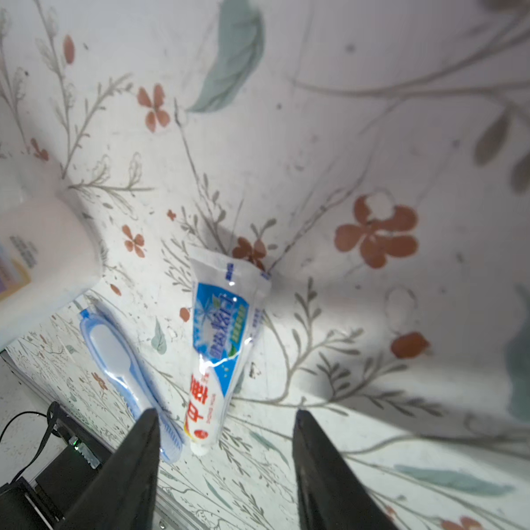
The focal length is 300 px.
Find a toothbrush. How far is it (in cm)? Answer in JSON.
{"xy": [113, 356], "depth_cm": 17.2}
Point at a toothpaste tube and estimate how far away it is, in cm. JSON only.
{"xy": [231, 289], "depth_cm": 9.6}
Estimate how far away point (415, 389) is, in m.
0.080
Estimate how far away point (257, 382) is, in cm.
12.1
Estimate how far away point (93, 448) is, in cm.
38.6
